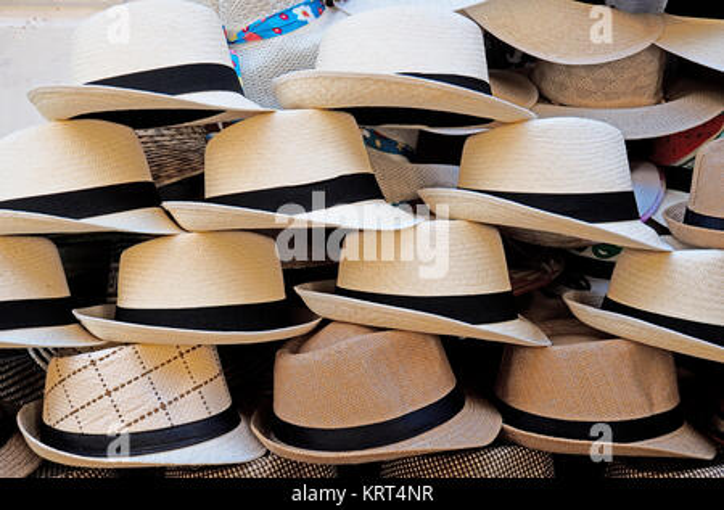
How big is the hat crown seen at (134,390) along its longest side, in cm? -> I make the hat crown seen at (134,390) about 19.1 cm.
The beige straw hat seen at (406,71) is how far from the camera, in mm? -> The beige straw hat seen at (406,71) sits about 1129 mm away.
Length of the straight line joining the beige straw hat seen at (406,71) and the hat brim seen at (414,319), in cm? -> Around 25.9 cm, point to point.
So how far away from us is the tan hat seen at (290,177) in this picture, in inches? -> 44.3 in.
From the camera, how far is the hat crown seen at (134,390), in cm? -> It's about 113.9 cm away.
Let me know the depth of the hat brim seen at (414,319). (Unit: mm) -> Roughly 1128 mm.
